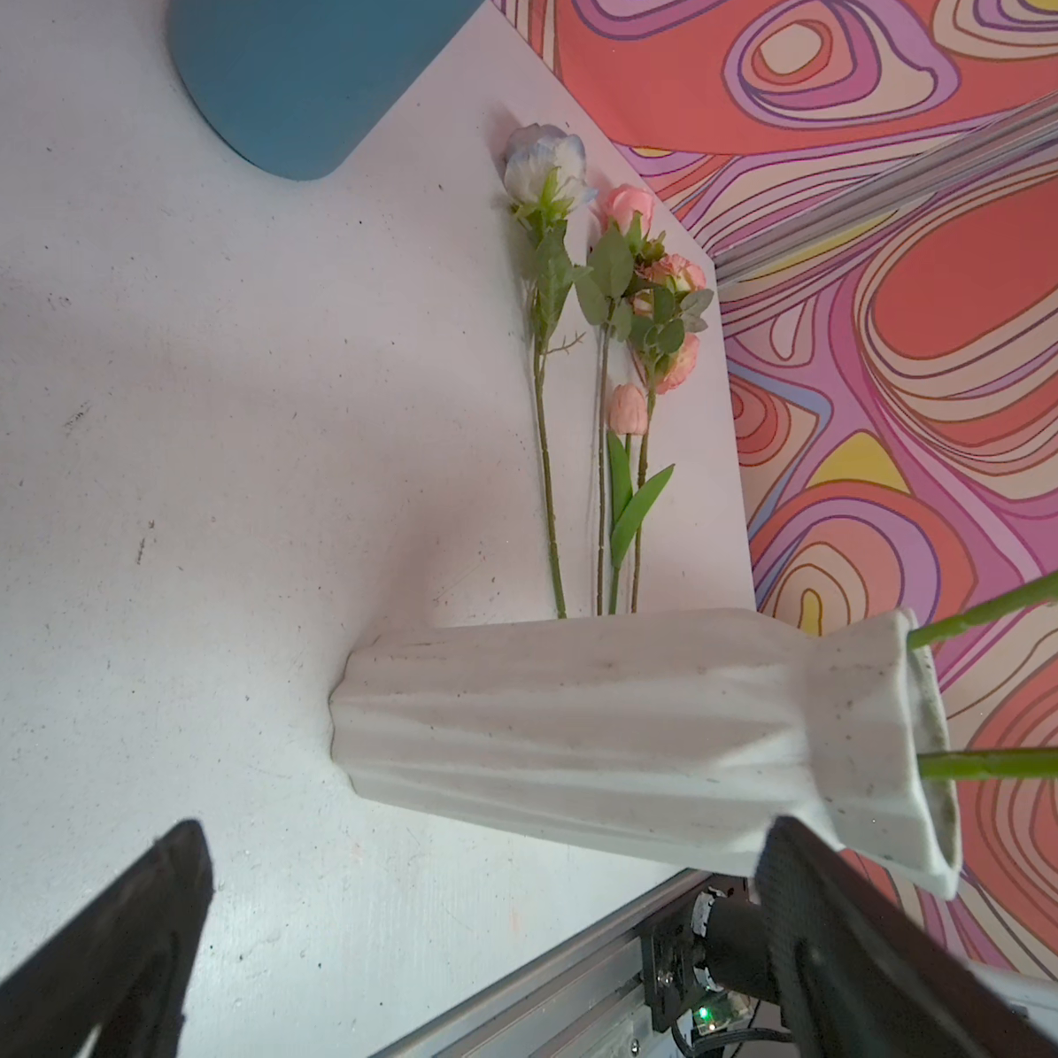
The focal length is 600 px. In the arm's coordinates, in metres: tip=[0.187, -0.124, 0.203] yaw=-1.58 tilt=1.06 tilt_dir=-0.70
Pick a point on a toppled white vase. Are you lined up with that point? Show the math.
Toppled white vase: at (637, 735)
Spot straight below the gripper: (89, 766)
Error right in the image ≈ 0.096 m
Error up in the image ≈ 0.012 m
Image right, in the arm's axes = (cos(yaw), sin(yaw)) = (cos(-1.58), sin(-1.58)) = (-0.009, -1.000)
Image up, in the arm's axes = (-sin(yaw), cos(yaw)) = (1.000, -0.009)
Move = error right × image right + error up × image up = 0.096 × (-0.009, -1.000) + 0.012 × (1.000, -0.009) = (0.011, -0.096) m
New position = tip + move = (0.187, -0.124) + (0.011, -0.096) = (0.198, -0.220) m
Length of the move = √(0.011² + (-0.096)²) = 0.097 m
Lined up (within 0.02 m)? 0.097 ≥ 0.02, so no
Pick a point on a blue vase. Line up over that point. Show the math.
Blue vase: at (295, 67)
Spot straight below the gripper: (89, 766)
Error right in the image ≈ 0.019 m
Error up in the image ≈ 0.274 m
Image right, in the arm's axes = (cos(yaw), sin(yaw)) = (cos(-1.58), sin(-1.58)) = (-0.009, -1.000)
Image up, in the arm's axes = (-sin(yaw), cos(yaw)) = (1.000, -0.009)
Move = error right × image right + error up × image up = 0.019 × (-0.009, -1.000) + 0.274 × (1.000, -0.009) = (0.274, -0.021) m
New position = tip + move = (0.187, -0.124) + (0.274, -0.021) = (0.461, -0.145) m
Length of the move = √(0.274² + (-0.021)²) = 0.275 m
Lined up to begin with (within 0.02 m)? 0.275 ≥ 0.02, so no
